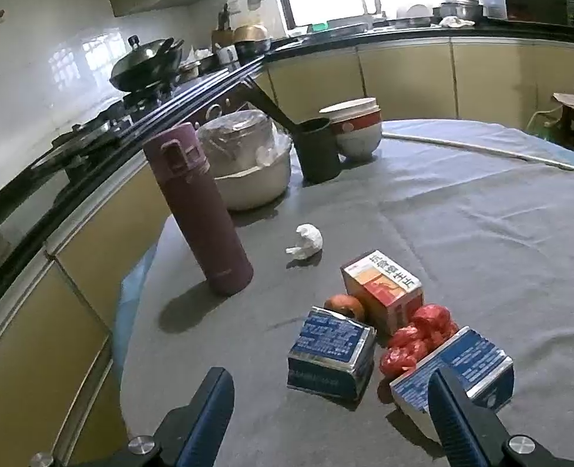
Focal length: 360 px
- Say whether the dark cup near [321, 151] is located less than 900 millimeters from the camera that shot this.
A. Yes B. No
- A
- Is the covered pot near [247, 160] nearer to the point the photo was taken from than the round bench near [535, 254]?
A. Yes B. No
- B
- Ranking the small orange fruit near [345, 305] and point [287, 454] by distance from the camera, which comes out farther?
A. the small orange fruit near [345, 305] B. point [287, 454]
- A
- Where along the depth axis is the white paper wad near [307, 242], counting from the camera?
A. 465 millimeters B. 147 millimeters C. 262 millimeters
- A
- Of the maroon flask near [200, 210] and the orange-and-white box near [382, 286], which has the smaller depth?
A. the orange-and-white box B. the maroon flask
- A
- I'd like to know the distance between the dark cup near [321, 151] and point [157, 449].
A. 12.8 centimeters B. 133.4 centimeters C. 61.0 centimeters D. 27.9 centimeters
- C
